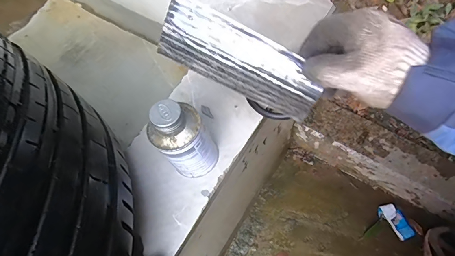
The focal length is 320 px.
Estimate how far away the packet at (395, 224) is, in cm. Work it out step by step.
Edges: (380, 205), (411, 238)
Real size: about 10.9 cm
Apparent size = sqrt((411 - 380)^2 + (238 - 205)^2) = 45 px
Distance = focal length * real size / apparent size = 320 * 10.9 / 45 = 77.5 cm
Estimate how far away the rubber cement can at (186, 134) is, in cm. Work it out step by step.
Edges: (153, 105), (213, 168)
Real size: about 10.8 cm
Apparent size = sqrt((213 - 153)^2 + (168 - 105)^2) = 87 px
Distance = focal length * real size / apparent size = 320 * 10.8 / 87 = 39.7 cm
